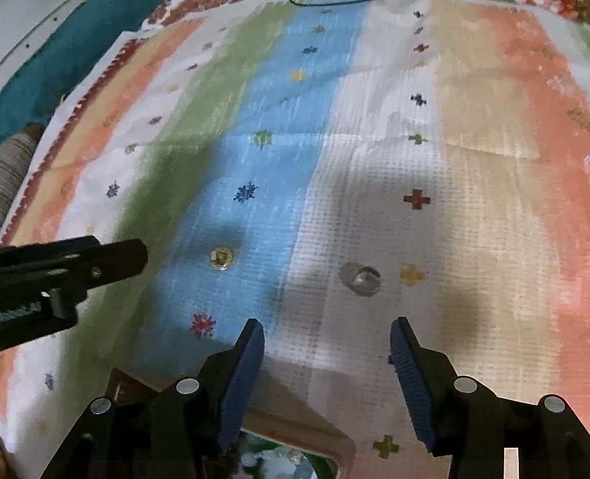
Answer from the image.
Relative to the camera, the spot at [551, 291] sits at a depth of 158 mm.
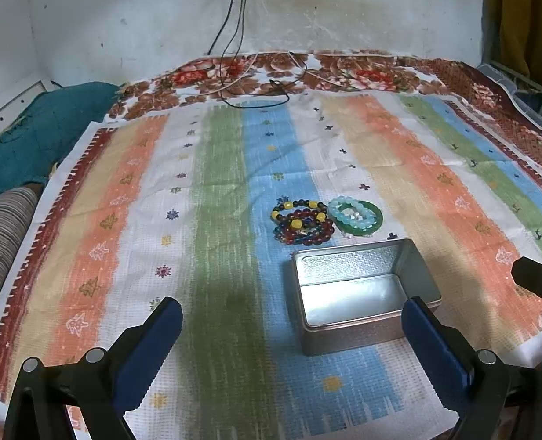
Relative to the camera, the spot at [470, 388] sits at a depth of 49 mm.
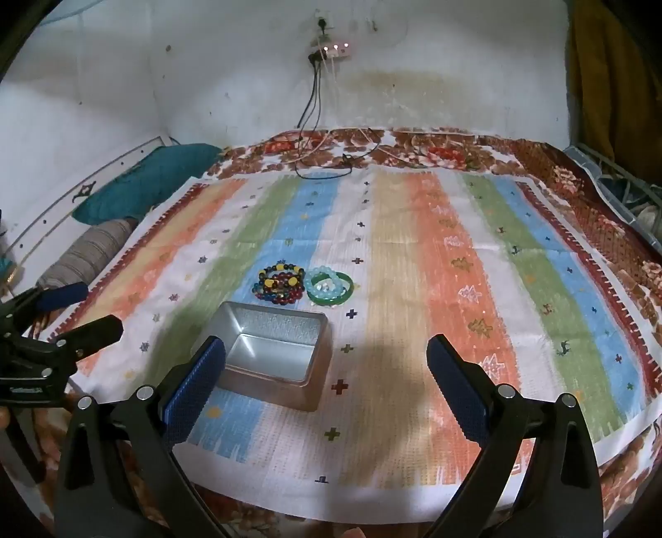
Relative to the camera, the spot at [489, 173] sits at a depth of 705 mm.
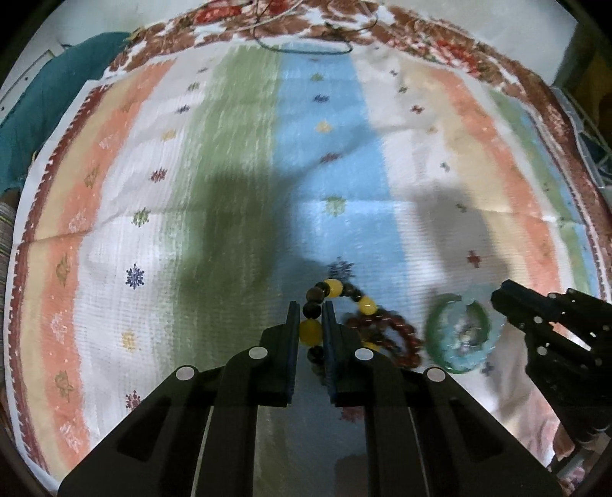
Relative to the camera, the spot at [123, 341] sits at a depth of 147 mm.
